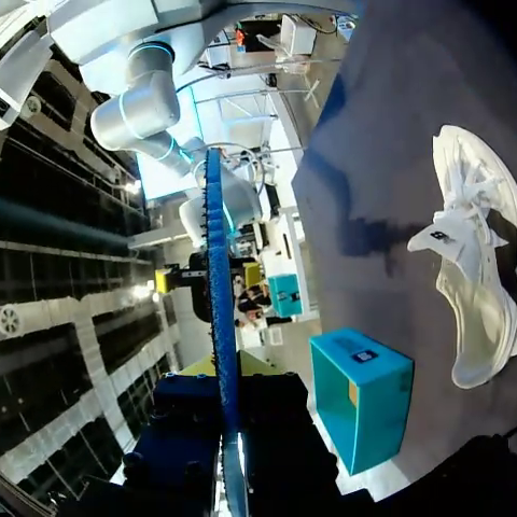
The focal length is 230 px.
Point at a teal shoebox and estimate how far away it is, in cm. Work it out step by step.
Location: (284, 293)
Edge pixels: (281, 274), (289, 316)
Size in pixels = √((289 - 281)² + (316 - 274)²) = 43 px
Actual size ≈ 29.5 cm
Depth = focal length × actual size / size in pixels = 230 × 29.5 / 43 = 157.8 cm
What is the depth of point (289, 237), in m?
1.53
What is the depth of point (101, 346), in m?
4.80
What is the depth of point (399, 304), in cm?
37.8
